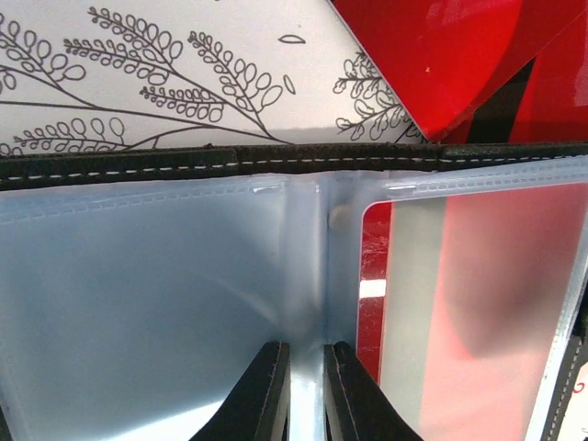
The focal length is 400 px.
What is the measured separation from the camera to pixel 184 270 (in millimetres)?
78

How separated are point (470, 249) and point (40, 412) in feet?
0.310

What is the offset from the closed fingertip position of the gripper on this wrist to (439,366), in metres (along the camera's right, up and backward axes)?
(0.032, -0.001, -0.001)

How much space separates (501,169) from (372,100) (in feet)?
0.101

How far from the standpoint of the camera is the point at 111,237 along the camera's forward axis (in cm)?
7.2

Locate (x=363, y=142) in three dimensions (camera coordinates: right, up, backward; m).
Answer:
(0.015, 0.017, -0.085)

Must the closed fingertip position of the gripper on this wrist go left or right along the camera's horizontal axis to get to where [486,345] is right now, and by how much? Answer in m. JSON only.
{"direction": "right", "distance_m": 0.044}

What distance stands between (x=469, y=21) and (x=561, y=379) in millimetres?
104

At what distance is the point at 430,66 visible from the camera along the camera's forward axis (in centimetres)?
7.9

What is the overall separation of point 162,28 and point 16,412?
78 mm

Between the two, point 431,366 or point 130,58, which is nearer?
point 130,58

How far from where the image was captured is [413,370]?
94 mm

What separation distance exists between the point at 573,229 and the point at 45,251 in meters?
0.111

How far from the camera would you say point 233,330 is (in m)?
0.086

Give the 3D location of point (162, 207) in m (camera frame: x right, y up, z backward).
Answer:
(-0.024, 0.002, -0.073)

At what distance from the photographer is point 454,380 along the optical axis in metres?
0.099

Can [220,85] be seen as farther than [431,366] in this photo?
No

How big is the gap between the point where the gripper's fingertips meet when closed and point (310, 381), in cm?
0.4

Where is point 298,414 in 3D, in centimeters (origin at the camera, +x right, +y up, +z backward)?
(0.1, -4.8, -9.8)

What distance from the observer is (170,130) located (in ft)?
0.245

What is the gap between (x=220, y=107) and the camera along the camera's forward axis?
0.247 ft

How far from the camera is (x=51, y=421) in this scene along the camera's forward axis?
8.1cm
